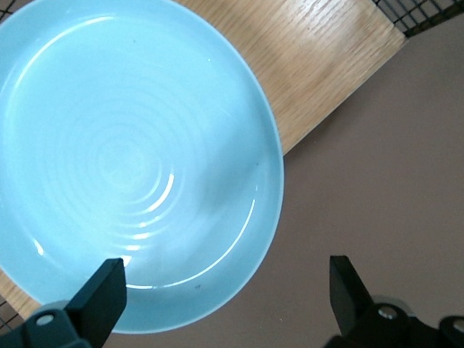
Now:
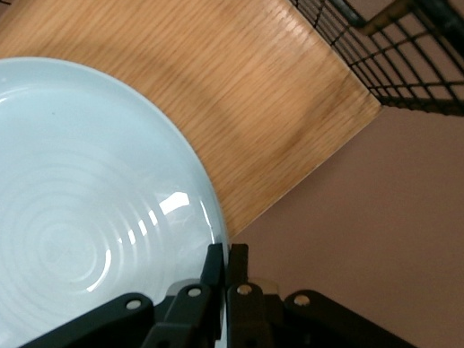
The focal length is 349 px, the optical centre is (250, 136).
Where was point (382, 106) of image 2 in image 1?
[407, 37]
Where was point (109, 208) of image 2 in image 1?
[161, 141]
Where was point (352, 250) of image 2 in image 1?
[377, 209]
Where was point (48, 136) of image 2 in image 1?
[108, 78]
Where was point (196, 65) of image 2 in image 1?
[238, 9]
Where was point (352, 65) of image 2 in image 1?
[378, 1]
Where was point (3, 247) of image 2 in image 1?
[69, 181]
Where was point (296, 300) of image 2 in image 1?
on the gripper
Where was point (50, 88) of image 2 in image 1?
[111, 34]
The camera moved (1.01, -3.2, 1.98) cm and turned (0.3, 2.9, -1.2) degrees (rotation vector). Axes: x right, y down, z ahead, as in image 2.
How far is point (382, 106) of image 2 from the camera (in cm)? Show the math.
In image 1: (407, 37)
Lens distortion: small
Corrected for the turn = (407, 37) rotated by (-0.3, -2.9, 1.2) degrees = (388, 44)
Shift in y = 44 - 106 = -62 px
Pixels from centre = 44 - 136 = -92 px
Depth = (focal length * move down - pixels from centre * move ahead) / shift = (349 * (-3.2) - (-92) * 1.98) / (-62) = (-1116.8 - (-182.16)) / (-62) = -934.64 / (-62) = 15.1 cm
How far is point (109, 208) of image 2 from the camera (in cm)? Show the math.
In image 1: (161, 141)
Lens distortion: small
Corrected for the turn = (161, 141) rotated by (-0.3, -2.9, 1.2) degrees = (142, 141)
Shift in y = 141 - 208 = -67 px
Pixels from centre = 141 - 136 = 5 px
Depth = (focal length * move down - pixels from centre * move ahead) / shift = (349 * (-3.2) - 5 * 1.98) / (-67) = (-1116.8 - 9.9) / (-67) = -1126.7 / (-67) = 16.8 cm
